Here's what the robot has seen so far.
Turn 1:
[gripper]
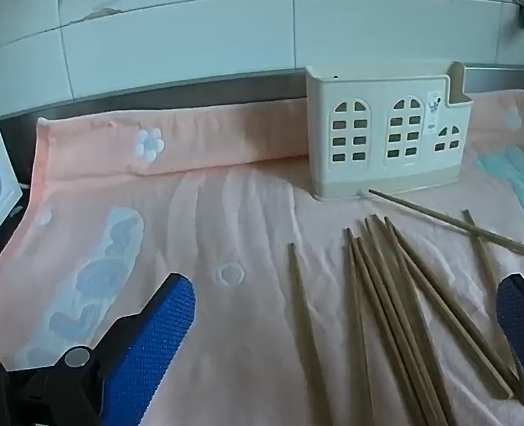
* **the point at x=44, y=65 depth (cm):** 45.3
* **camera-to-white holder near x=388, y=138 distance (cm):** 38.0
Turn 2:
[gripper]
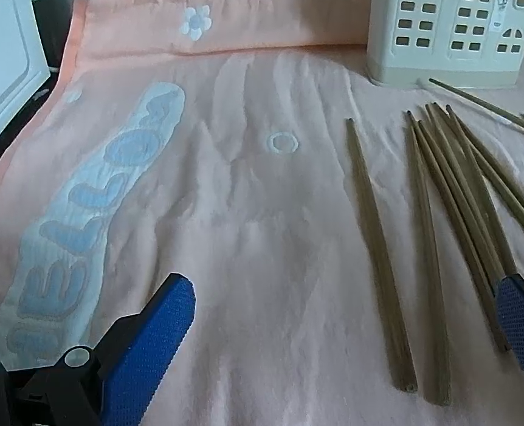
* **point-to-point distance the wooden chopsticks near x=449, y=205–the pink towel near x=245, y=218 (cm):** 14.2
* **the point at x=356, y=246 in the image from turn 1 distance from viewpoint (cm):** 35.1
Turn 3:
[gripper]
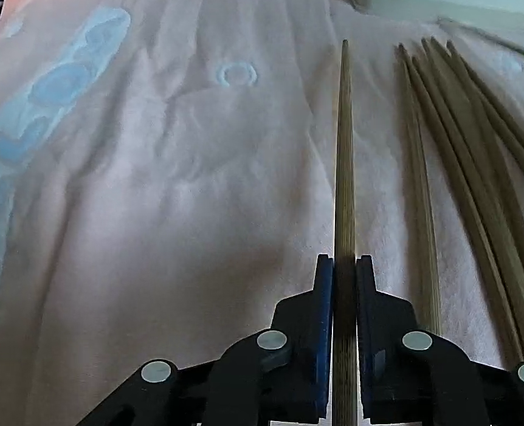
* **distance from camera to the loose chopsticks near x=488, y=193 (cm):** 16.5
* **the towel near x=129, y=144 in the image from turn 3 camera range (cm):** 19.6
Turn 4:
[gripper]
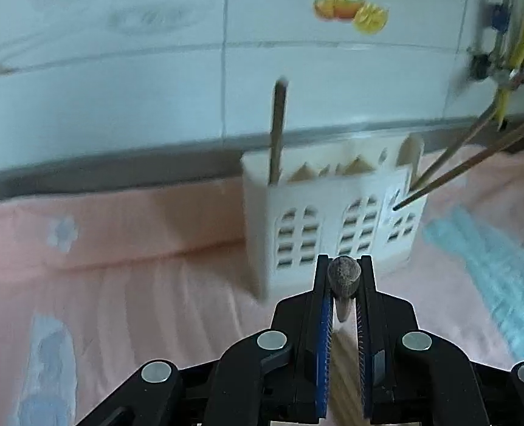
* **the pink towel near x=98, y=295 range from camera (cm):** 37.8
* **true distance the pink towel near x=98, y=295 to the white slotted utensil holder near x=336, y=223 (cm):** 26.7
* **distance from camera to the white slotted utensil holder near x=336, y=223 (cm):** 33.8
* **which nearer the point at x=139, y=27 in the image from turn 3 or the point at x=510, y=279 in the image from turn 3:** point at x=510, y=279 in the image from turn 3
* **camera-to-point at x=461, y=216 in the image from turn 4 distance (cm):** 49.5
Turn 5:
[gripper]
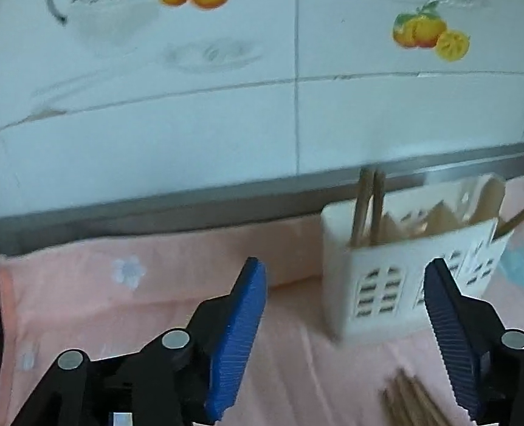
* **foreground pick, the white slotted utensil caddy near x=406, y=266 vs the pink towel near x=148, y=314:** white slotted utensil caddy
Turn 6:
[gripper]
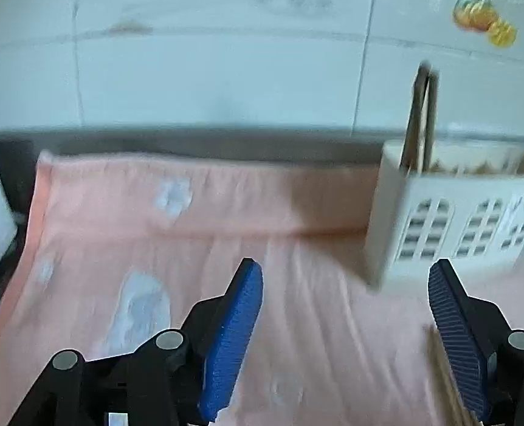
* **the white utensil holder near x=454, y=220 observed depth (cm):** 30.9
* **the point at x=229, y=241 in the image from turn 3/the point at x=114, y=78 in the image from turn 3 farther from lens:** point at x=114, y=78 in the image from turn 3
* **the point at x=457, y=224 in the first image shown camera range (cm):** 34.8
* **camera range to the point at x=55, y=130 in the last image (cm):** 41.0
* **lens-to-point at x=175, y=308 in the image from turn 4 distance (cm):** 37.2
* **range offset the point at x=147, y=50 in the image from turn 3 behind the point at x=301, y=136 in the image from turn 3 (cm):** 5.7
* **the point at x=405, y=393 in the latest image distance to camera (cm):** 26.9
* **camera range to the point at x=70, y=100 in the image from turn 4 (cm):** 35.4
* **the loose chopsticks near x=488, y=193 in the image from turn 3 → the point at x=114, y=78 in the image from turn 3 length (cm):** 24.3
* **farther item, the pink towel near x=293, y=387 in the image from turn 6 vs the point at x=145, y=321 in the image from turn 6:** point at x=145, y=321 in the image from turn 6
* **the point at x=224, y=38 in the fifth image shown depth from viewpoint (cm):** 31.3
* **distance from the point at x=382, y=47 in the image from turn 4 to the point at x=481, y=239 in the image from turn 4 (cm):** 29.4
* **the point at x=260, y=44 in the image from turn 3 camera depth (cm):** 24.8
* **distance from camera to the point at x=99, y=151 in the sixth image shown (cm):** 40.9
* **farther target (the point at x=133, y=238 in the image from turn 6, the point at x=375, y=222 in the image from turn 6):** point at x=133, y=238 in the image from turn 6
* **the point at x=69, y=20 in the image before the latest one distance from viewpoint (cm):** 27.8
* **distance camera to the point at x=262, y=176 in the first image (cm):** 47.7
